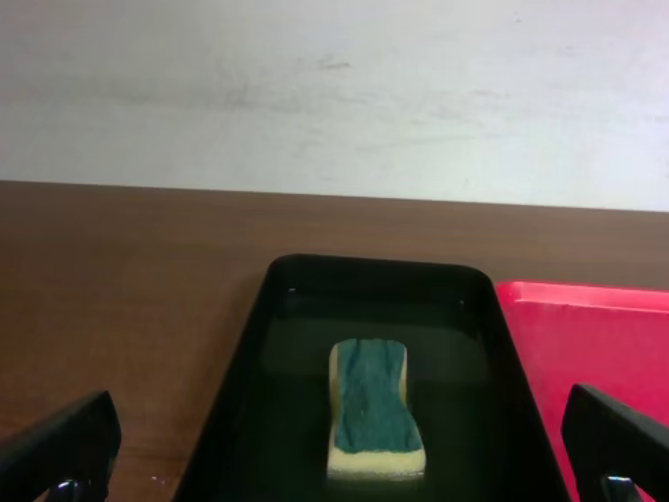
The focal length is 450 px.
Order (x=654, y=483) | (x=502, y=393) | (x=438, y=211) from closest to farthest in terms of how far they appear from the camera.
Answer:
(x=654, y=483), (x=502, y=393), (x=438, y=211)

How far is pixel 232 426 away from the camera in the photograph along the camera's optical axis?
28.2 centimetres

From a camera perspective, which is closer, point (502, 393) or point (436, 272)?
point (502, 393)

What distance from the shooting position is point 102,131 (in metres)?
0.611

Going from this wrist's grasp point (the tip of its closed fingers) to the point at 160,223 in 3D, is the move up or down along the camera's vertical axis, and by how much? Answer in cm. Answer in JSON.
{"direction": "up", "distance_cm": 6.7}

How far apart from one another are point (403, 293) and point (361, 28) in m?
0.323

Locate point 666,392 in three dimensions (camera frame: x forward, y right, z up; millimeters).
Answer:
(324, 245, -104)

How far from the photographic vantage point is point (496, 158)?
1.943ft

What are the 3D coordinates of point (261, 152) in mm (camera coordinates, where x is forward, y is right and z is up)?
(611, -98, 132)

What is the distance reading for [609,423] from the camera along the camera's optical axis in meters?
0.079

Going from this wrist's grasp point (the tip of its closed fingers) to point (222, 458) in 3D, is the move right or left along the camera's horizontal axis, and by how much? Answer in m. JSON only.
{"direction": "left", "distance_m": 0.067}

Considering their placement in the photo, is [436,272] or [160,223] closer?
[436,272]

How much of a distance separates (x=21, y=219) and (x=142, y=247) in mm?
178

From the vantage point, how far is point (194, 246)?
50.0cm

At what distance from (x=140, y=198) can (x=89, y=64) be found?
17.4 centimetres

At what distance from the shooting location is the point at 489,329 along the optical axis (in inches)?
13.99

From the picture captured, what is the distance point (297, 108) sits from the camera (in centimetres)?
57.8

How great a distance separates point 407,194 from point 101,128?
1.388 ft

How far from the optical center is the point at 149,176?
0.638 meters

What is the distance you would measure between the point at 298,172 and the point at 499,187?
274mm

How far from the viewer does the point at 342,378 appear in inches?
11.73

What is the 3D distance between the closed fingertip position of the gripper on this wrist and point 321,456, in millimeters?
200

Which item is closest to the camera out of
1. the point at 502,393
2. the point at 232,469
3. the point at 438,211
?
the point at 232,469

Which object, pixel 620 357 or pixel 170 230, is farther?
pixel 170 230

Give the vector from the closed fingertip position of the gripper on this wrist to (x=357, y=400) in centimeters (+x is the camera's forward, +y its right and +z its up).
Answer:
(18.5, 1.3, -5.9)

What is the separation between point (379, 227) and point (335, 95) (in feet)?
0.576

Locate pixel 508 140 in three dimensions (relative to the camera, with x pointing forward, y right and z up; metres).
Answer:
(0.580, 0.225, 0.143)
